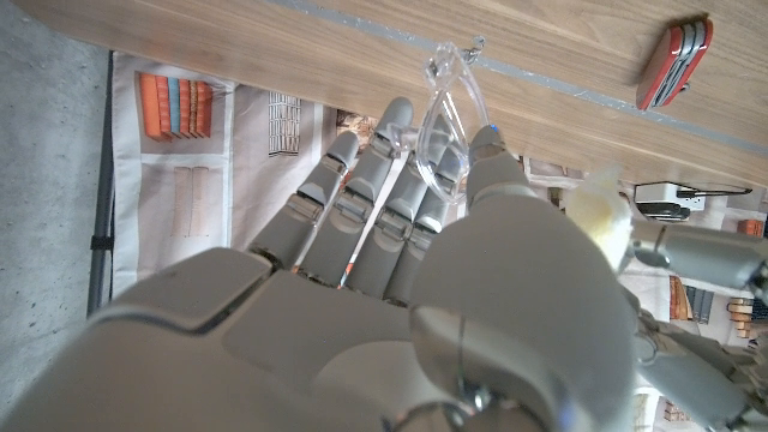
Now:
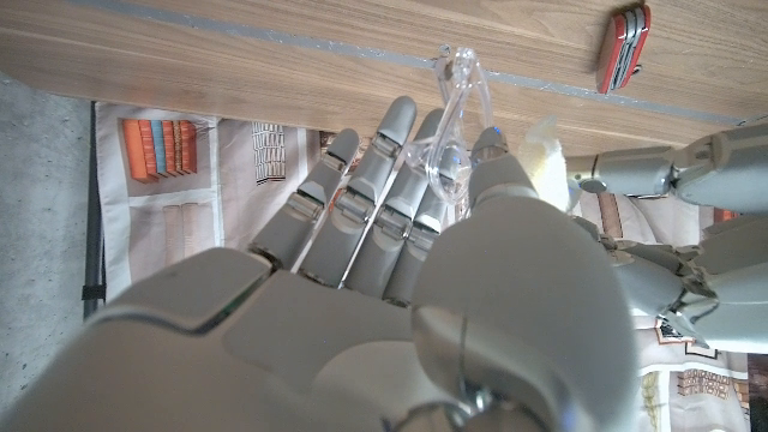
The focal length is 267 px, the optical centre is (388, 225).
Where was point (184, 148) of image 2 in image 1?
[199, 110]
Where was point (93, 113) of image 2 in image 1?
[110, 62]
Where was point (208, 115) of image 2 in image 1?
[225, 79]
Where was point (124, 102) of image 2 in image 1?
[142, 55]
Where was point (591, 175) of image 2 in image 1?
moved
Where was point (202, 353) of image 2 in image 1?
on the gripper
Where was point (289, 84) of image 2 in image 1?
[311, 58]
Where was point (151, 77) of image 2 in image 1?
[170, 33]
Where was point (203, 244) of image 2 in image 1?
[211, 210]
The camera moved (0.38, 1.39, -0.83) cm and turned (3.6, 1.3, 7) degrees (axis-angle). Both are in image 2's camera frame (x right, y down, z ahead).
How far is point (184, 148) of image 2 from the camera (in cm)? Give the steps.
Match in image 1: (199, 110)
Lens distortion: small, but non-square pixels can throw off triangulation
Depth ≈ 54.5 cm
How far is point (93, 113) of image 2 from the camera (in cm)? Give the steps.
Match in image 1: (110, 62)
Lens distortion: small, but non-square pixels can throw off triangulation
Depth ≈ 51.0 cm
